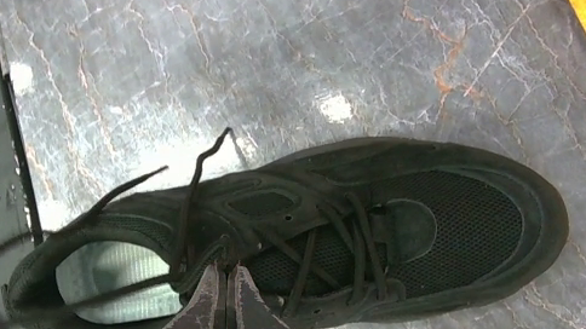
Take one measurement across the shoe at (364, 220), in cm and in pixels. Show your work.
Actual size ≈ 24.6 cm
Opposite edges: (28, 257), (560, 199)
Size in pixels = sqrt((560 - 28)^2 + (257 - 199)^2) = 535 px
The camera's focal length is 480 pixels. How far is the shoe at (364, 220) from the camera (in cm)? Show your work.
Depth = focal length * actual size / size in pixels = 480 * 24.6 / 535 = 22.1 cm
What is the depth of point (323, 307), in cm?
20.3
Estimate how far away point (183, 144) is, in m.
0.326
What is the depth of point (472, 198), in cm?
21.3
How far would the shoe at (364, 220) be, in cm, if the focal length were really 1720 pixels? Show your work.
Depth = focal length * actual size / size in pixels = 1720 * 24.6 / 535 = 79.1 cm
